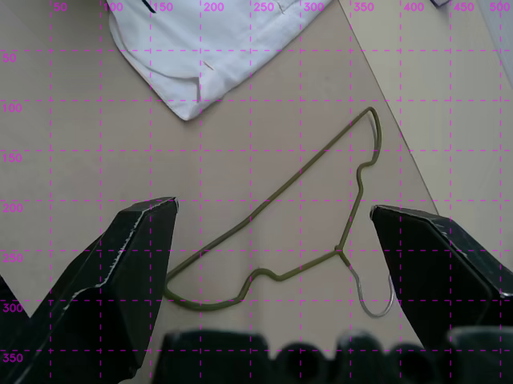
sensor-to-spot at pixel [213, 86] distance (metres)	0.250
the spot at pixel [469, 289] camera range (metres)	0.061
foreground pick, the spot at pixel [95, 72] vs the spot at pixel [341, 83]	spot at pixel [95, 72]
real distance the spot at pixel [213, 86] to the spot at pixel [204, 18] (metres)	0.060
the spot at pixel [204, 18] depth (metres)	0.259
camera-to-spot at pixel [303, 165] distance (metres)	0.295
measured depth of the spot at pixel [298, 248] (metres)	0.272
